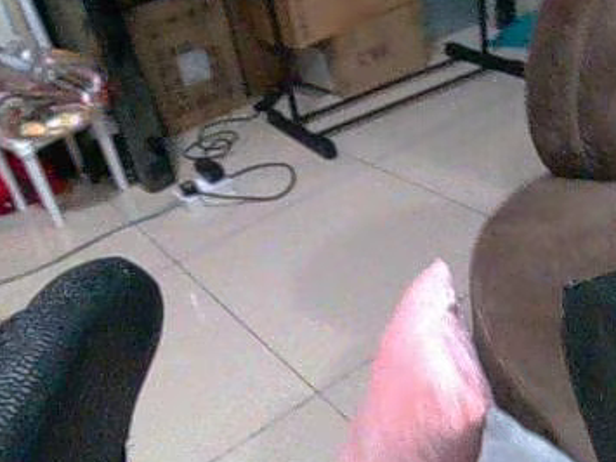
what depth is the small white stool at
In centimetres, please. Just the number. 171.4
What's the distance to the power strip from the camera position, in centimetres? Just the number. 179.7
